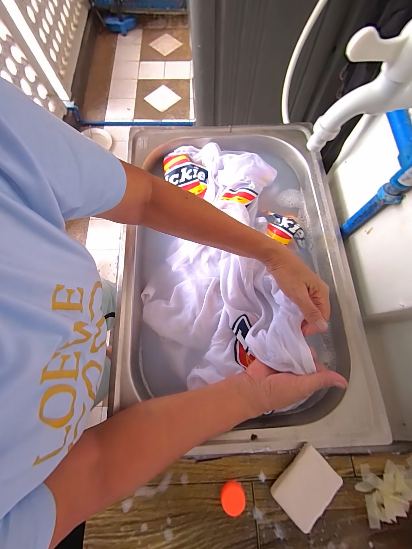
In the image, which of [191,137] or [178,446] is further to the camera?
[191,137]

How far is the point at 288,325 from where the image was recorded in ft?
1.115

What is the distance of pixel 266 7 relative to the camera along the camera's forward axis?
57.1cm

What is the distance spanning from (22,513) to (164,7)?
2.667 m

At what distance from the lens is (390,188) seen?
31.2 cm

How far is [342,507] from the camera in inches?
11.67

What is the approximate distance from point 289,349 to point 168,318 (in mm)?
207

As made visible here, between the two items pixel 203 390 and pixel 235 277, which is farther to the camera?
pixel 235 277

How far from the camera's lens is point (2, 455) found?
137 mm

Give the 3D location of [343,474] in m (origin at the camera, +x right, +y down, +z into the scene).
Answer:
(0.185, 0.269, 0.306)

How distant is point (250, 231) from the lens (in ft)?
1.066

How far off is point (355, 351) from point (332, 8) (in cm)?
85.9

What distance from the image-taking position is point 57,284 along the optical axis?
19.9 cm

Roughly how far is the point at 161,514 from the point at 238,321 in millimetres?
276

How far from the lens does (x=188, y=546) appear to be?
0.285 m

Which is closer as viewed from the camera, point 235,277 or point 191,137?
point 235,277

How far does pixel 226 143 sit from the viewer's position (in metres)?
0.502

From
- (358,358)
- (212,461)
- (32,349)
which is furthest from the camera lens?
(358,358)

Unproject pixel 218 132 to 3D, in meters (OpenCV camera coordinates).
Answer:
(0.028, -0.312, 0.490)

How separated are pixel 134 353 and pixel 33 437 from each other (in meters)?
0.215

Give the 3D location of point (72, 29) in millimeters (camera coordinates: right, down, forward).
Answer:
(-906, -1662, 1501)

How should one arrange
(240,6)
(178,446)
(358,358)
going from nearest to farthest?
(178,446)
(358,358)
(240,6)

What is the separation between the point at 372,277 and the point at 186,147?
449 millimetres
